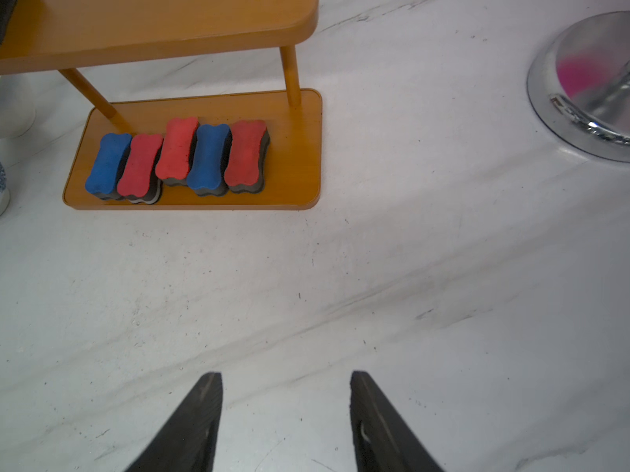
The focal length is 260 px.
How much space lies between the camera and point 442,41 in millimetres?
335

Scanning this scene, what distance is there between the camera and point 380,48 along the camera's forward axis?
0.338 m

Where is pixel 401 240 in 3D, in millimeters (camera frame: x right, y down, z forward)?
(79, 4, 259)

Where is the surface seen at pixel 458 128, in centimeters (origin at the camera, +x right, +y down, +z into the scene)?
(14.8, -10.5, 29.6)

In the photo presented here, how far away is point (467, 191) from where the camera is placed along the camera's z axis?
0.894 ft

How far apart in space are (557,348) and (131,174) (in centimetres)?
40.8

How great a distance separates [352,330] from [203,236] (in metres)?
0.171

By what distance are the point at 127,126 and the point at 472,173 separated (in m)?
0.397

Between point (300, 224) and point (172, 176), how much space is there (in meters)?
0.141

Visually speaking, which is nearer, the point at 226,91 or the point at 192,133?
the point at 192,133

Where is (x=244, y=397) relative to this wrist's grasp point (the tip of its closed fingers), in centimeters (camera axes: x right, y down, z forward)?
(-5.1, 7.7, 12.4)

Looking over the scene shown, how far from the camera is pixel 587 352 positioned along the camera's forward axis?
0.227 m

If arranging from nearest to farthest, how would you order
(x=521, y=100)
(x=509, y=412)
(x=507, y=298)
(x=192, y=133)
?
(x=509, y=412), (x=507, y=298), (x=192, y=133), (x=521, y=100)

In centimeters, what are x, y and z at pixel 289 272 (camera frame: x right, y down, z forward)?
(-2.6, 3.3, 25.2)

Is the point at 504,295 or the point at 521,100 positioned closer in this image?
the point at 504,295

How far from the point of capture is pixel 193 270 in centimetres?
25.5

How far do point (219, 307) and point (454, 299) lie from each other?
21.0 centimetres

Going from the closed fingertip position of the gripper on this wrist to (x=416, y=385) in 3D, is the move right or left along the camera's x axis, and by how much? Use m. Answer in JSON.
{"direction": "right", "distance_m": 0.089}

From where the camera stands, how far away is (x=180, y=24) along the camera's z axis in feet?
0.523

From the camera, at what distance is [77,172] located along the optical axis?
28.7cm

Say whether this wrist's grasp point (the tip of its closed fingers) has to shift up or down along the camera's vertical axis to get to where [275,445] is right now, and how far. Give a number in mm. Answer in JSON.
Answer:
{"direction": "down", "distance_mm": 105}

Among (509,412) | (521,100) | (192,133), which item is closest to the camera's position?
(509,412)

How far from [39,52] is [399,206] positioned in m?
0.305

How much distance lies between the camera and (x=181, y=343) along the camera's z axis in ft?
0.765

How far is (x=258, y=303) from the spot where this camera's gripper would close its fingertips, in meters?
0.156

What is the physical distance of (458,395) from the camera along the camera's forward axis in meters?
0.219
